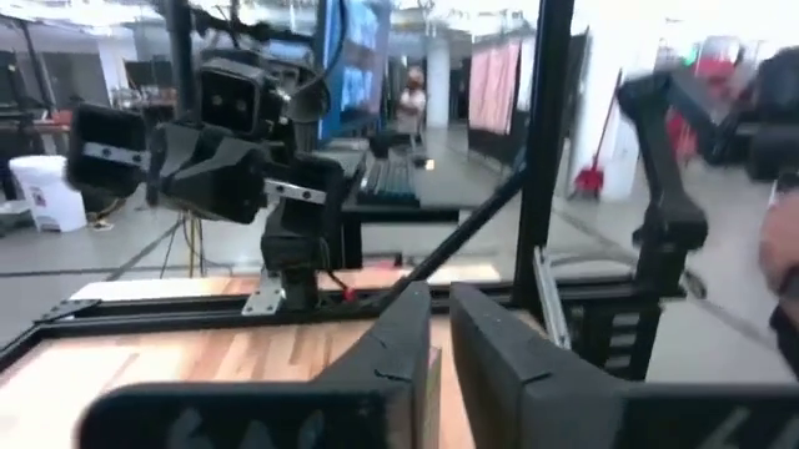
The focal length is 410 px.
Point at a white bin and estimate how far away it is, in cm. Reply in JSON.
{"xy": [54, 200], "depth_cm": 337.8}
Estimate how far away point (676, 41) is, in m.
3.697
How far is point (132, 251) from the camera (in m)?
3.097
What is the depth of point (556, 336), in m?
0.567
